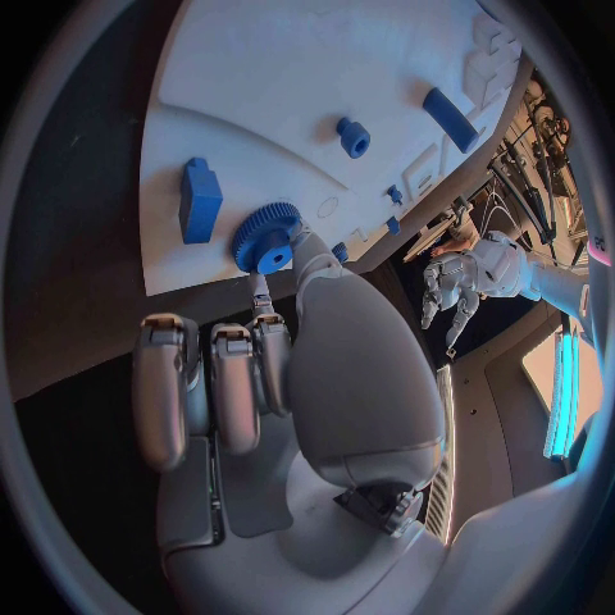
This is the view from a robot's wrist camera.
<question>Is the point at (336, 199) nearer the camera than the gear at (265, 236) is?</question>
<answer>No.</answer>
